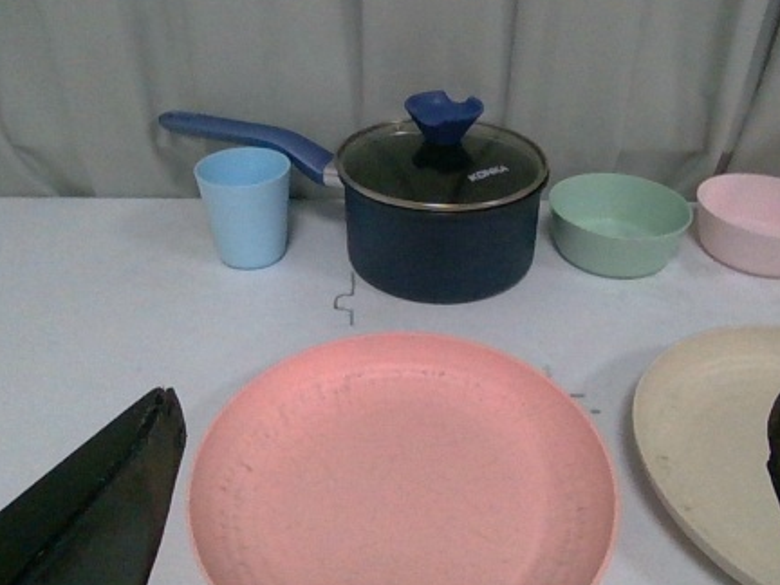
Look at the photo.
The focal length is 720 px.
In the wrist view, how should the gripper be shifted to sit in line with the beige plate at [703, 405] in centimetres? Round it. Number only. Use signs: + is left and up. (-19, -25)
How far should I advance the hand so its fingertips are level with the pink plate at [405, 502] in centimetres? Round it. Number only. 20
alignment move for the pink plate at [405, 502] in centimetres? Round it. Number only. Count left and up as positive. (0, -26)
